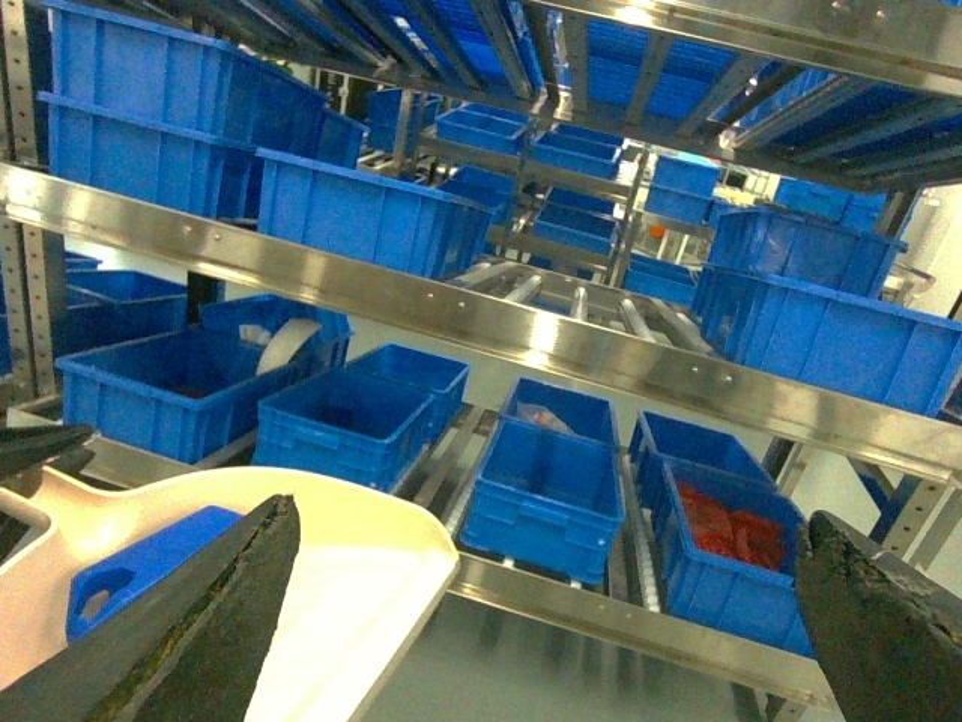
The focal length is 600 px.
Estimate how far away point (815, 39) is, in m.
0.819
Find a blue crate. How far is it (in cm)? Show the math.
Location: (393, 224)
Endpoints: (356, 260), (377, 176)
Size in pixels = sqrt((377 - 356)^2 + (260 - 176)^2) = 87 px
True size: about 15.4 cm
Distance = focal length * true size / size in pixels = 600 * 15.4 / 87 = 106.2 cm
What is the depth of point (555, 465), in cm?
168.1
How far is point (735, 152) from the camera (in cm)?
174.1
